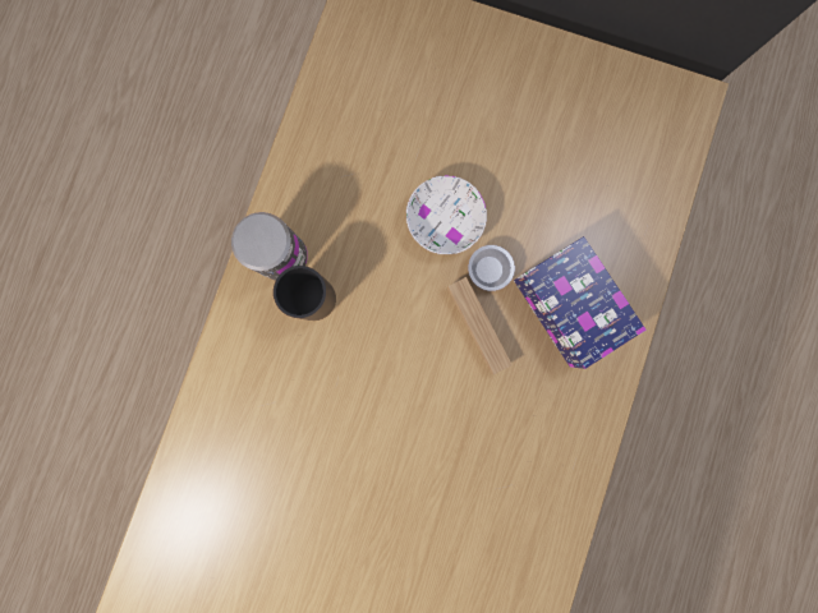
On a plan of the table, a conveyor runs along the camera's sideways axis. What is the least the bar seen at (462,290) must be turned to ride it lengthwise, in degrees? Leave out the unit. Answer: 63
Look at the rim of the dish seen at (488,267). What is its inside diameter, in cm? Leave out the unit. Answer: 5.6
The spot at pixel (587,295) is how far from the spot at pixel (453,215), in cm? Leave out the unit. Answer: 22.0
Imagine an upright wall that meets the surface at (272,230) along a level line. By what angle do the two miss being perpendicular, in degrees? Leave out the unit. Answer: 0
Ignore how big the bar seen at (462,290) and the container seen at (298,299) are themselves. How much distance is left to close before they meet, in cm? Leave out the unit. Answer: 16.2
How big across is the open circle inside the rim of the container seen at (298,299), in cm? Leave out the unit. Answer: 6.0
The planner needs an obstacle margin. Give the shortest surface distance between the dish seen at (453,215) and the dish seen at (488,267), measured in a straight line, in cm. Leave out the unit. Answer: 1.2
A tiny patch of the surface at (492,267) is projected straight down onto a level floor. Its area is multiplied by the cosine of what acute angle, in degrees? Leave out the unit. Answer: 1
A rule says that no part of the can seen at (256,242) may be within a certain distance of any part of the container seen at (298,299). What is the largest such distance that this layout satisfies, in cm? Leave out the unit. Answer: 0.7
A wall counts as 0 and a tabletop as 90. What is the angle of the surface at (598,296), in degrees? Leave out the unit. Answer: 90
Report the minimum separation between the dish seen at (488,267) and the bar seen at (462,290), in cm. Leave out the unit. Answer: 0.6
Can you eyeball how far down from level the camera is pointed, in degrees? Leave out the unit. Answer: 85
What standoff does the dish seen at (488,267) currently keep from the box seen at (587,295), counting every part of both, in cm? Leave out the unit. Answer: 0.6
